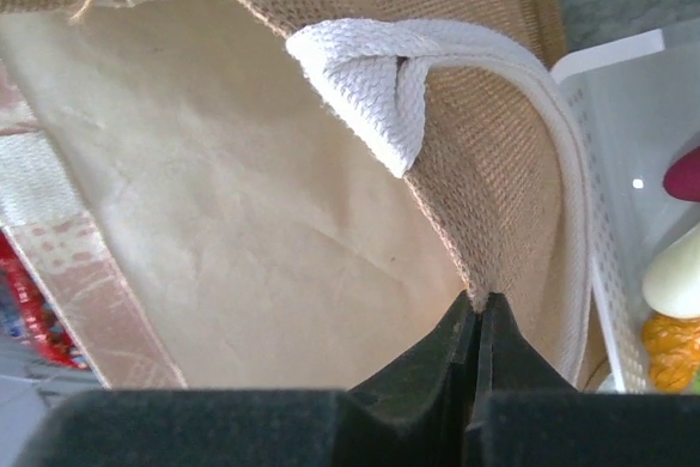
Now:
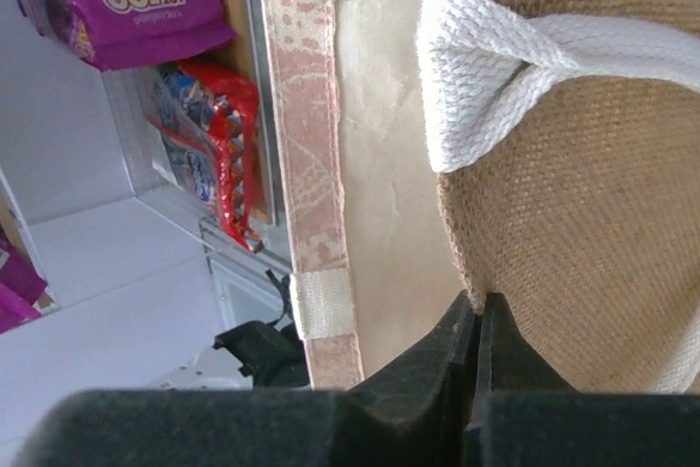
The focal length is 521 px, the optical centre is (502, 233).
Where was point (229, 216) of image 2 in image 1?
[45, 338]
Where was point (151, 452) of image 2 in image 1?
on the gripper
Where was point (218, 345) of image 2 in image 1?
out of view
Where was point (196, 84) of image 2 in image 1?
out of view
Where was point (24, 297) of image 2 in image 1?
out of view
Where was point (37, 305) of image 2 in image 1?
out of view
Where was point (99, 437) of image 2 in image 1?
on the gripper
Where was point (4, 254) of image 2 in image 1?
out of view
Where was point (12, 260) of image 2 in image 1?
out of view
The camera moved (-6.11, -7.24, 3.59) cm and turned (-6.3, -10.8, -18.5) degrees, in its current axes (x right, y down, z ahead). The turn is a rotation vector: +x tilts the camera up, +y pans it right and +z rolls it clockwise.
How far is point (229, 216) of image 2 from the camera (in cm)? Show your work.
In image 1: (45, 338)
Lens distortion: small
With the camera's turn undone = (45, 338) rotated by (6.3, 10.8, 18.5) degrees = (195, 155)
Parallax in y = 155 - 216 = -61 px
Pixels from centre = 155 - 233 = -78 px
Depth = (focal length * move down - pixels from centre * move ahead) / parallax = (521 * (-7.24) - (-78) * 3.59) / (-61) = (-3772.04 - (-280.02)) / (-61) = -3492.02 / (-61) = 57.2 cm
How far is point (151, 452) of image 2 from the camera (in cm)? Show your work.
In image 1: it moves with the camera, so can't triangulate
Depth by eye ≈ 3.1 cm
